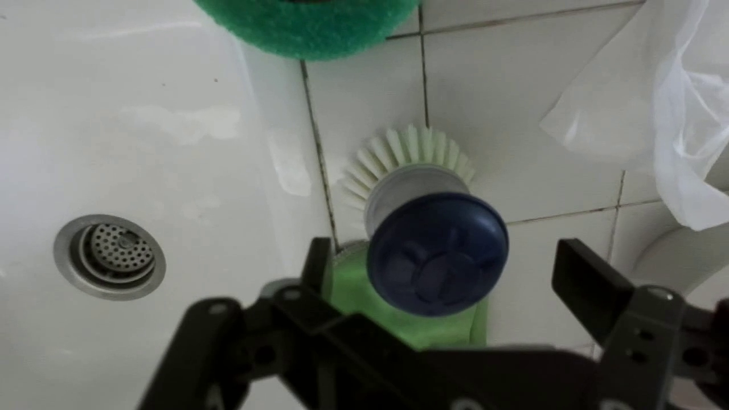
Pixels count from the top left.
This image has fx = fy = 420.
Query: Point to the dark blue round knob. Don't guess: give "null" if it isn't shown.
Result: (437, 253)
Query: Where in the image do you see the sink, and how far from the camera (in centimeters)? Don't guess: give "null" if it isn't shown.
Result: (171, 113), 39.1 cm
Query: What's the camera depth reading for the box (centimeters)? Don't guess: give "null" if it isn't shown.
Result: null
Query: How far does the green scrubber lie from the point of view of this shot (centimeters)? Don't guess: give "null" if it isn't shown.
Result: 15.3 cm.
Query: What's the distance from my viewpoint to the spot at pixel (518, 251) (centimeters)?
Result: 25.5 cm.
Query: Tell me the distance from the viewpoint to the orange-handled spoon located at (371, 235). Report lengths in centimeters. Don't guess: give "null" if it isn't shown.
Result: null
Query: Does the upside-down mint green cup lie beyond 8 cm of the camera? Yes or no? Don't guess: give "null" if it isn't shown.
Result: null
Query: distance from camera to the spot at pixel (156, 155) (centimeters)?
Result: 40.9 cm.
